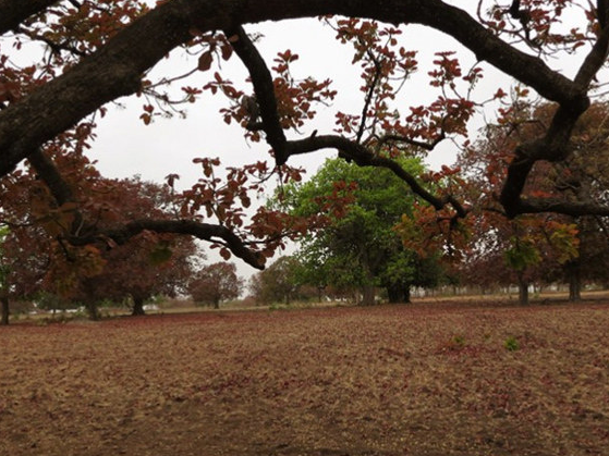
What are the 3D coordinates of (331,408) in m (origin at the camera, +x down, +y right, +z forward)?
(2.62, 0.41, 7.74)

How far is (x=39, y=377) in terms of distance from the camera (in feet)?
36.8

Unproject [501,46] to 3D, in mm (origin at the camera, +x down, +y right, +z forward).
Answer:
(-1117, 1211, 3177)

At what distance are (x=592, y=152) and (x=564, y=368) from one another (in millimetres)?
5404

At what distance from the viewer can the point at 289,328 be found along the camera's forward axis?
18.8m

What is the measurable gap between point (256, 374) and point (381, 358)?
8.27 ft

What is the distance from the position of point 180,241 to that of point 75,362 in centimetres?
845

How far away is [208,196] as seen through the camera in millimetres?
4551

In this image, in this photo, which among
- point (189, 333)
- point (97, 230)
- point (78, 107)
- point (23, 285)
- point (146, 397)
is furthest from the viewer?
point (23, 285)

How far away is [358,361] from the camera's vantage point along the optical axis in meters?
10.6

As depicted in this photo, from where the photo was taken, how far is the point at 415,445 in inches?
242

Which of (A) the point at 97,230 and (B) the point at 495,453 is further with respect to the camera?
(B) the point at 495,453

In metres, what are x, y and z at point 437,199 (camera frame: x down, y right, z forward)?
(-0.26, 1.24, 4.88)

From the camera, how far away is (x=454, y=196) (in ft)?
17.5

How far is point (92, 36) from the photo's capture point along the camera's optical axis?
18.2 ft

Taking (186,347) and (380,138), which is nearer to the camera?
(380,138)

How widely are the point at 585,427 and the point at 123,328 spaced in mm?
20300

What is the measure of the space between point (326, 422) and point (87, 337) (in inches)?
555

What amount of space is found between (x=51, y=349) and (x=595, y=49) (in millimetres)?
15707

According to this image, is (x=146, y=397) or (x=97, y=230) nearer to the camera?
(x=97, y=230)

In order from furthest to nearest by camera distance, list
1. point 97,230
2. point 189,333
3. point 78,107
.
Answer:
point 189,333
point 97,230
point 78,107

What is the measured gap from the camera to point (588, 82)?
10.9ft

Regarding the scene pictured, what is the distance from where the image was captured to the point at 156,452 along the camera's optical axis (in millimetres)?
6492
